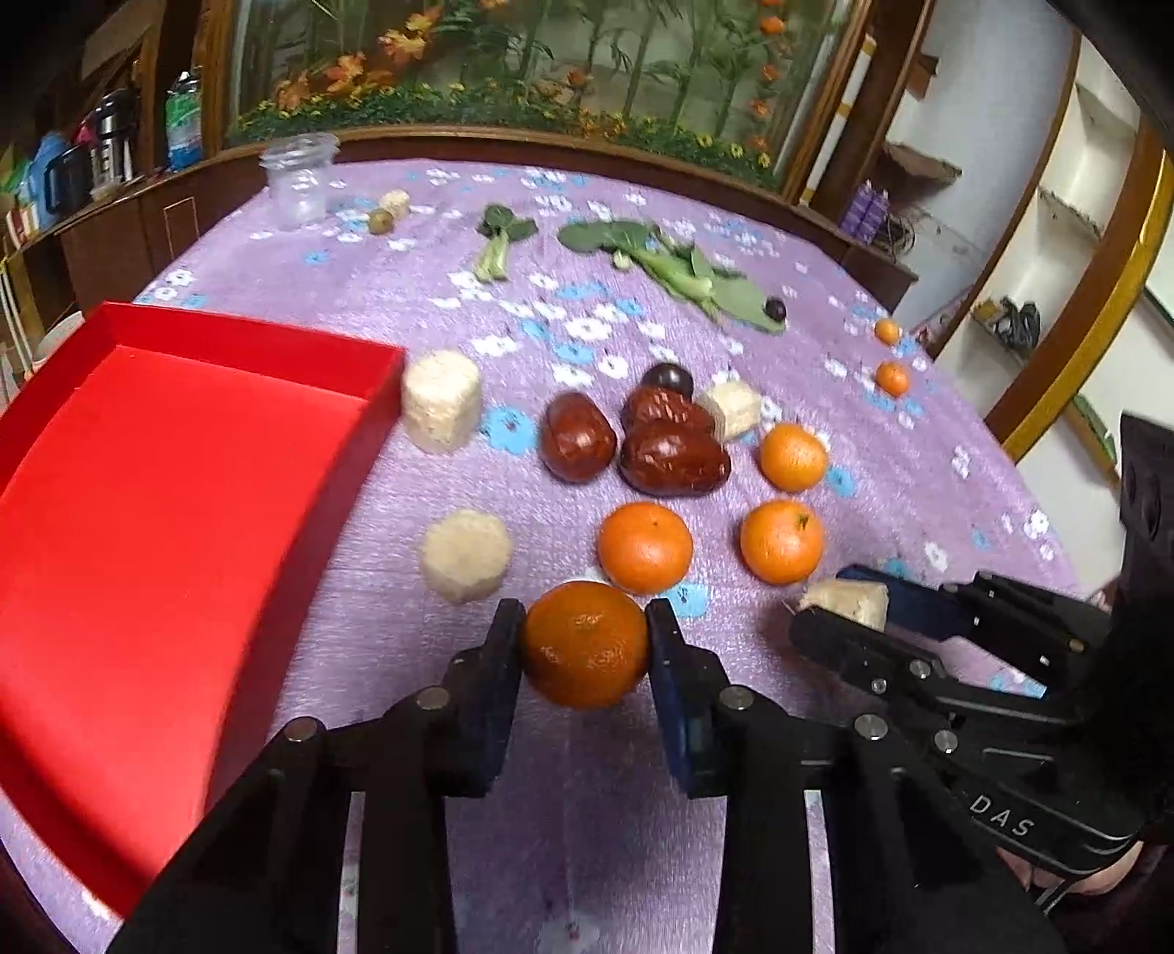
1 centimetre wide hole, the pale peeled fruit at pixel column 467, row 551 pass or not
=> No.
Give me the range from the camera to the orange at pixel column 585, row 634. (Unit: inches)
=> 4.1 inches.
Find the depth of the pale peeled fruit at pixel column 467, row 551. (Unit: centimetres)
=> 14.1 centimetres.
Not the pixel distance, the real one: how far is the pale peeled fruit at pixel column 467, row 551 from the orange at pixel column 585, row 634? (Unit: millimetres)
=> 55 millimetres.
